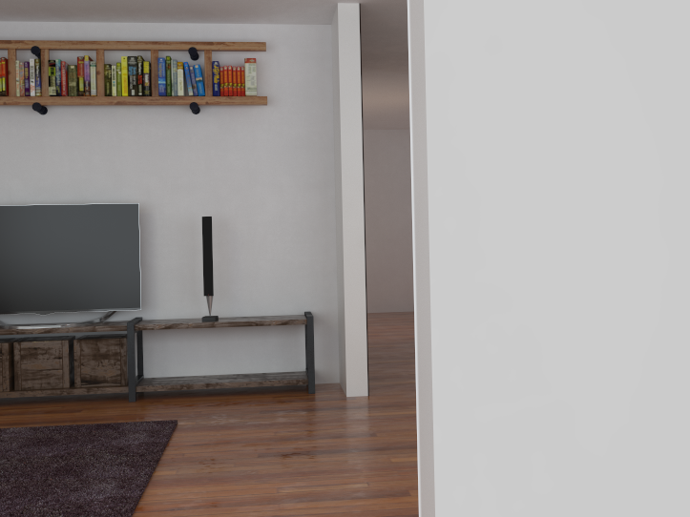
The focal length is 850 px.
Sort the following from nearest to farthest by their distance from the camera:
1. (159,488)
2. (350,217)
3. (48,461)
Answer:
(159,488) → (48,461) → (350,217)

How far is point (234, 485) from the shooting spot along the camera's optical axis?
3515mm

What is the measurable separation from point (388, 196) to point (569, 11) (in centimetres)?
1065

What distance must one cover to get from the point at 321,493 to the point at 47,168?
3.41 m

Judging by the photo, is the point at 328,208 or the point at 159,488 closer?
the point at 159,488

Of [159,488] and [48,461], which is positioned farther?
[48,461]

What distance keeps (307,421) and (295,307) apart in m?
1.33

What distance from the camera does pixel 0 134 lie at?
5.70 m

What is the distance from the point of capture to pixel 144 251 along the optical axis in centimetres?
580

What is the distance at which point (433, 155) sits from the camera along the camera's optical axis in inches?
36.8

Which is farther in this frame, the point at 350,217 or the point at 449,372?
the point at 350,217

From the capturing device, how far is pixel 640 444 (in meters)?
0.96

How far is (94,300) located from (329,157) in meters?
1.84

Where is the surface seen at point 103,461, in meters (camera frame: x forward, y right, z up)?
(3.88, -1.09, -0.91)

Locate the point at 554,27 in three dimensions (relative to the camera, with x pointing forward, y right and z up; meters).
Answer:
(0.94, 0.24, 0.26)

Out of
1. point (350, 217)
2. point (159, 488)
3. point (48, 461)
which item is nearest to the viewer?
point (159, 488)

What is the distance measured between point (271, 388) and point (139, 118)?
6.70ft

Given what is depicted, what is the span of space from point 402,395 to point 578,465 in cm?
449

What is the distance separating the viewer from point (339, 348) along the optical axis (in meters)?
5.88

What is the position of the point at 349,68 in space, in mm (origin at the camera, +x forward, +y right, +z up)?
(5369, 31, 1213)

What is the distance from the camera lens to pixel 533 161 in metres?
0.95

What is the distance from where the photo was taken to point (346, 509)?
10.3 ft

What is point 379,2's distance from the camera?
5.35 m
